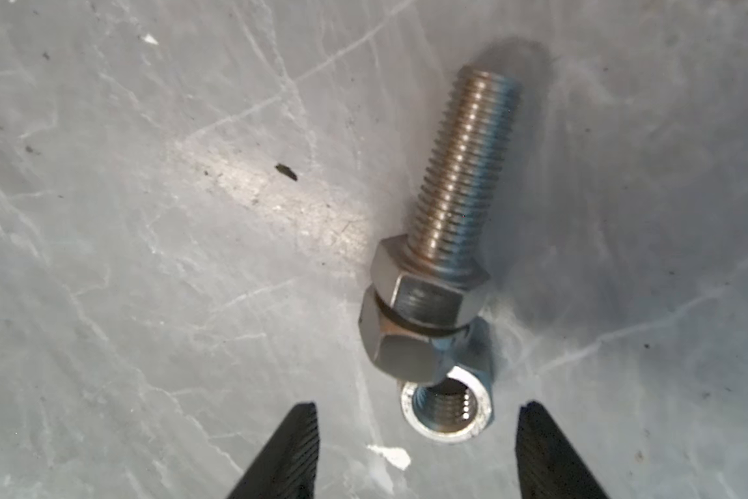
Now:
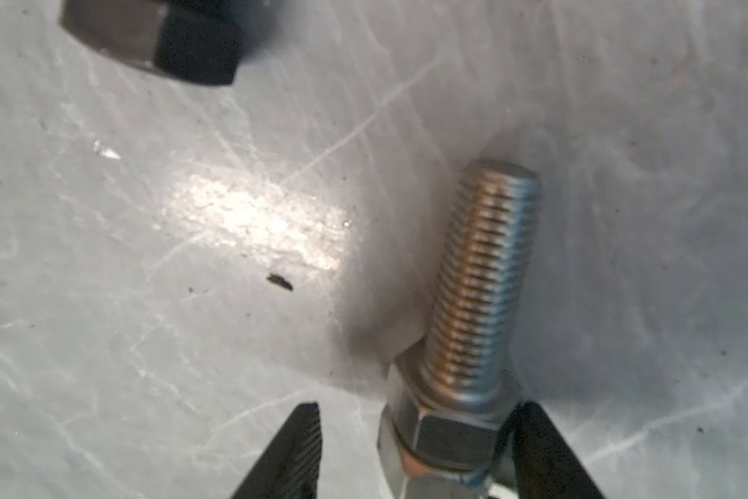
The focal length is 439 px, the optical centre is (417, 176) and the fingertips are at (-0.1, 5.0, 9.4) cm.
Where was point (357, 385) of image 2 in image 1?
[345, 278]
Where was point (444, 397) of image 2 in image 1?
[422, 266]
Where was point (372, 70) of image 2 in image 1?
out of view
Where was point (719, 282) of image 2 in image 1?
[672, 205]
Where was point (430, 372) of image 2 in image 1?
[412, 248]
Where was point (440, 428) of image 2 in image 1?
[415, 290]
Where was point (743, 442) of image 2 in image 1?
[684, 361]
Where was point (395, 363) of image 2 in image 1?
[381, 247]
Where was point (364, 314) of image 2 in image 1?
[357, 208]
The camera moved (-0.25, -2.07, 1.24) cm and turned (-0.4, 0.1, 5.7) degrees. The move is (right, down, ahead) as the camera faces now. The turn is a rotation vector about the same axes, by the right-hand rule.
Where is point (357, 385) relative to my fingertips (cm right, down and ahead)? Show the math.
Same point in image 1: (345, 278)
Lens distortion: small
Without the rotation = (345, 278) rotated by (0.4, -0.1, -5.7) degrees = (355, 281)
Shift in y = 281 - 385 = -104 px
Pixels from centre = 281 - 176 = 105 px
Depth = (focal length * move down - pixels from centre * move ahead) / shift = (439 * (-2.07) - 105 * 1.24) / (-104) = (-908.73 - 130.2) / (-104) = -1038.93 / (-104) = 10.0 cm
Right of the camera ≈ -1.4 cm
Down from the camera ≈ 4.5 cm
From the fingertips = (right, down, depth) - fingertips = (-1.4, 4.5, 10.0) - (-0.1, 5.0, 9.4) = (-1.3, -0.5, 0.6) cm
Between the fingers? maybe
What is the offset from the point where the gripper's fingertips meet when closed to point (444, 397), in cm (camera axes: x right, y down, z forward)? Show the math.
Same point in image 1: (422, 266)
Lens distortion: small
Without the rotation = (422, 266) rotated by (0.4, -0.1, -5.7) degrees = (430, 262)
Shift in y = 262 - 397 = -135 px
Pixels from centre = 262 - 176 = 86 px
Depth = (focal length * move down - pixels from centre * move ahead) / shift = (439 * (-2.07) - 86 * 1.24) / (-135) = (-908.73 - 106.64) / (-135) = -1015.37 / (-135) = 7.5 cm
Right of the camera ≈ 0.5 cm
Down from the camera ≈ 3.6 cm
From the fingertips = (right, down, depth) - fingertips = (0.5, 3.6, 7.5) - (-0.1, 5.0, 9.4) = (0.6, -1.4, -1.9) cm
Between the fingers? no
